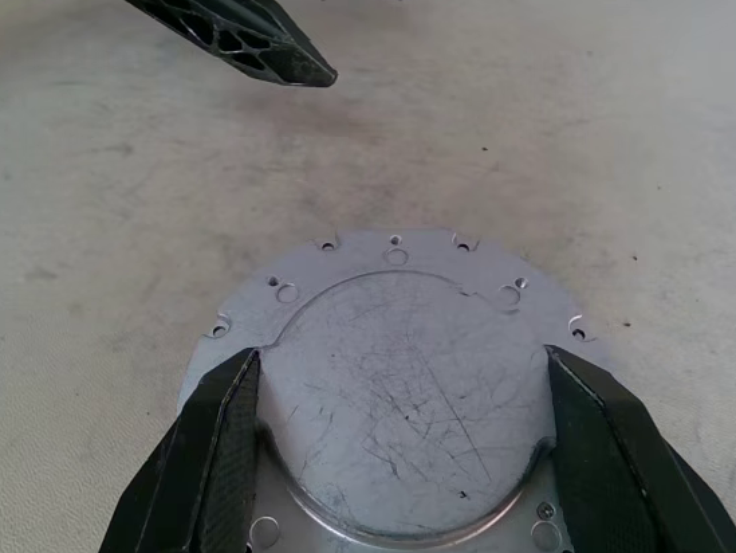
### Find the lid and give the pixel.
(396,395)

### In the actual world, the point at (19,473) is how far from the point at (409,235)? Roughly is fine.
Straight line: 100mm.

